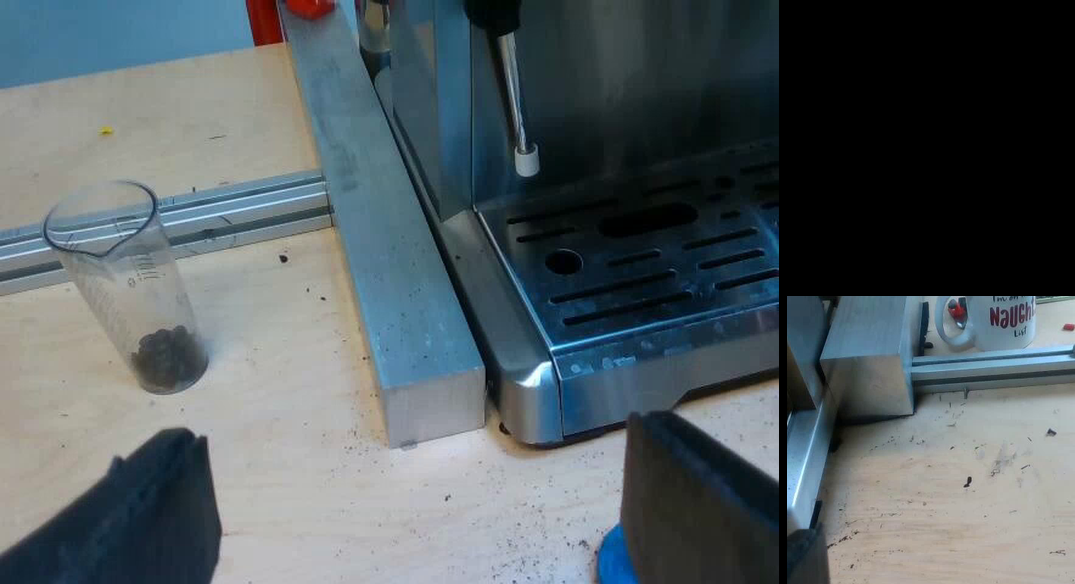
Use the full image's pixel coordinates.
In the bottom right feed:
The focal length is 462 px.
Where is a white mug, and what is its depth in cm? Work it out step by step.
Pixel: (1002, 300)
Endpoints: (936, 306), (1034, 306)
Apparent size = 1034 - 936 = 98 px
Real size ≈ 11.2 cm
Depth = focal length × real size / apparent size = 462 × 11.2 / 98 = 52.8 cm
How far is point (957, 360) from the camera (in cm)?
51.0
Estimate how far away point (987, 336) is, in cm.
54.6
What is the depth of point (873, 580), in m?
0.37
